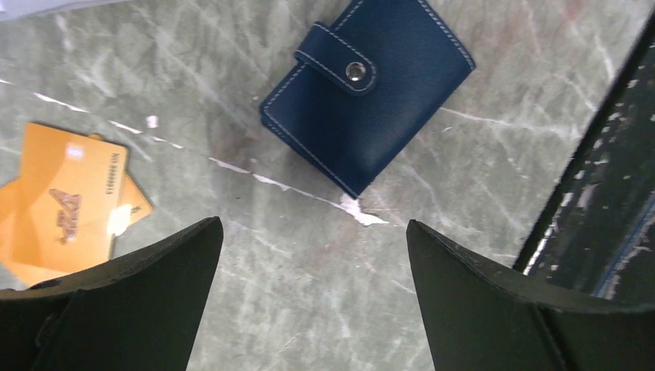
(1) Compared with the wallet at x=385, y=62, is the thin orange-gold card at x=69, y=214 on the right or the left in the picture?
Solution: left
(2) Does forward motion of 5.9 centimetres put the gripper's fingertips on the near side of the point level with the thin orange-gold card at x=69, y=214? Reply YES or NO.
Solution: NO
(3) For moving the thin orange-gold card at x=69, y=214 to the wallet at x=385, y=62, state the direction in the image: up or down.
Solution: up
